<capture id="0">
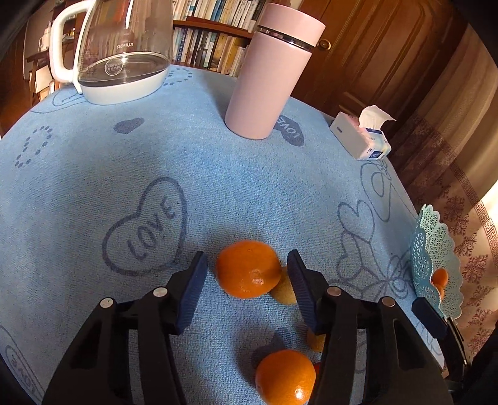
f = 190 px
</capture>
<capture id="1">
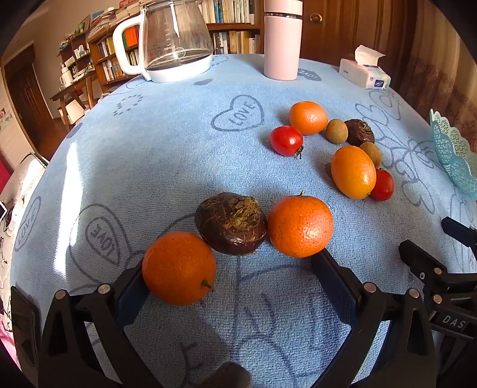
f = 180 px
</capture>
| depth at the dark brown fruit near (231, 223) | 92 millimeters |
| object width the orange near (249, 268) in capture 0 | 40 millimeters |
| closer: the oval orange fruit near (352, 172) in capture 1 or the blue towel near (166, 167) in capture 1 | the oval orange fruit |
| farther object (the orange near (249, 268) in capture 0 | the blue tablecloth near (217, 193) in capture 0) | the blue tablecloth |
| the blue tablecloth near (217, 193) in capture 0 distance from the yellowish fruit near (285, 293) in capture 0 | 95 millimeters |
